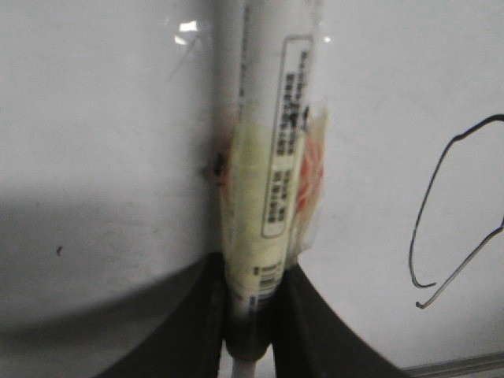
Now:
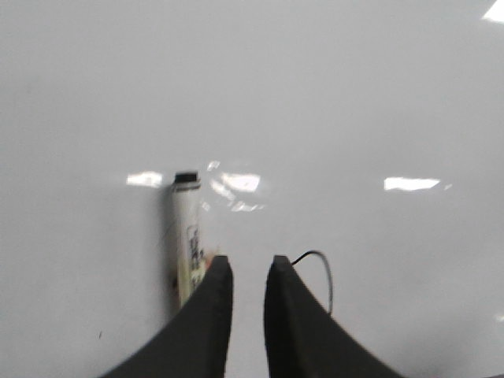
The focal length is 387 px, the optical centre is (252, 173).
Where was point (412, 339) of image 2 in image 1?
out of view
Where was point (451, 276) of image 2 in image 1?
out of view
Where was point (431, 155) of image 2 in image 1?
out of view
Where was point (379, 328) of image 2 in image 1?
out of view
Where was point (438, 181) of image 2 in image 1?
out of view
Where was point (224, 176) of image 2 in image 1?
out of view
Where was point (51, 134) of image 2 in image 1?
out of view
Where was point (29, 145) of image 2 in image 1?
out of view
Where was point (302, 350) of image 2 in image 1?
on the gripper
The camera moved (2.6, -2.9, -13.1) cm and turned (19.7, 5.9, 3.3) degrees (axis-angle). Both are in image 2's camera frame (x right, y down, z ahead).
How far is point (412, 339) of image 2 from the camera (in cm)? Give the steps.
In image 1: out of view, so can't triangulate
Estimated depth ≈ 29.1 cm
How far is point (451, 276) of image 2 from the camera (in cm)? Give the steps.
In image 1: out of view, so can't triangulate
Estimated depth ≈ 29.7 cm
